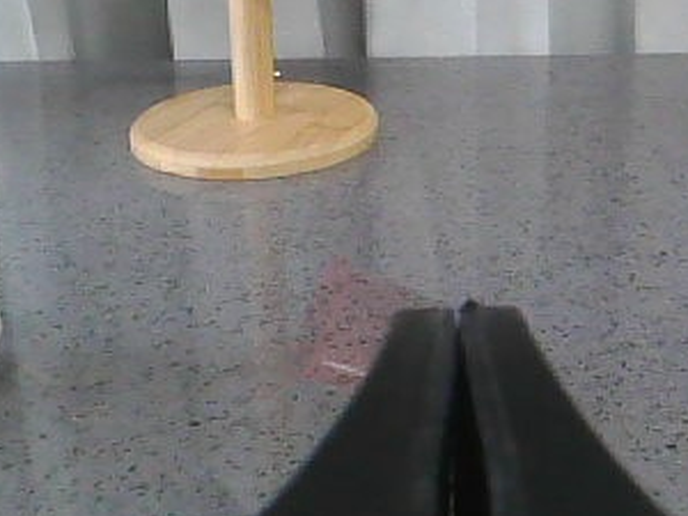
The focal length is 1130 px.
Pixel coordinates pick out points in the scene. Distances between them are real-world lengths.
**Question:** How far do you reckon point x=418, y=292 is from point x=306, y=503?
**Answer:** 36.3 cm or so.

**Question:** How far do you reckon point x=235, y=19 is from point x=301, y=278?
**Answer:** 19.3 cm or so.

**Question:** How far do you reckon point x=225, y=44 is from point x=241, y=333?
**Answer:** 39.6 cm or so.

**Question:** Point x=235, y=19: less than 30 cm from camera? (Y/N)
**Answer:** N.

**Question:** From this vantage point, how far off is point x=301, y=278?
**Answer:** That's 45.7 cm.

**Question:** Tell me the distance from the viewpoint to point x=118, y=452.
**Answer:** I'd say 35.7 cm.

